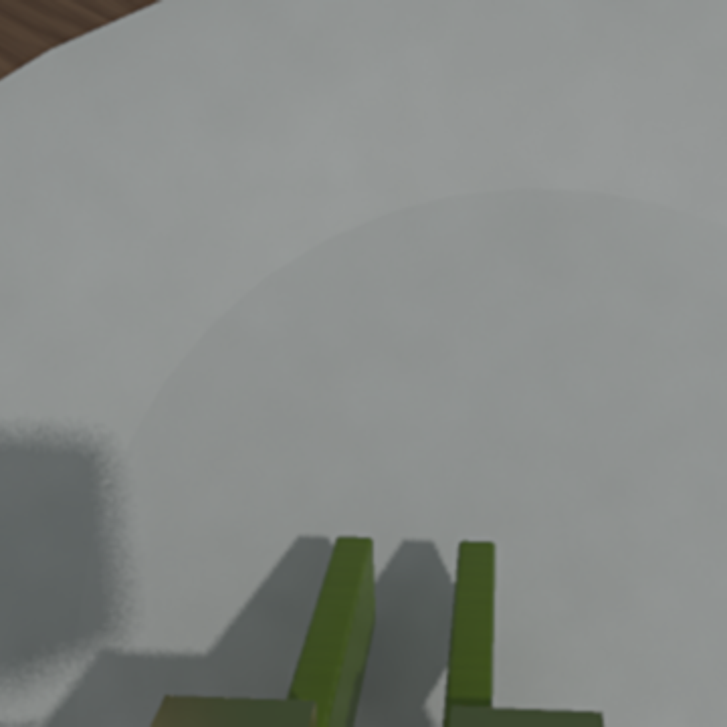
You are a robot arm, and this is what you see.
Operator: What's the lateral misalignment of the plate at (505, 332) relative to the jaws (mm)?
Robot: 13 millimeters to the right.
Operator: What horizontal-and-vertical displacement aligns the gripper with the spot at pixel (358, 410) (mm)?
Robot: 12 millimeters to the left, 12 millimeters up.
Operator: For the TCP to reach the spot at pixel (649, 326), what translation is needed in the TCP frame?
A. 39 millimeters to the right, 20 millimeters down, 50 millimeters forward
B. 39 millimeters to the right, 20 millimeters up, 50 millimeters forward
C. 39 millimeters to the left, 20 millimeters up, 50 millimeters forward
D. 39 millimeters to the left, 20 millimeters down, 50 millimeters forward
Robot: B
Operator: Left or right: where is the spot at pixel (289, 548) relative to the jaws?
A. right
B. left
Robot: B
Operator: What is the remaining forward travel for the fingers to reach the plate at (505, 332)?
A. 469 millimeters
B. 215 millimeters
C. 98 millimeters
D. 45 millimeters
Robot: D
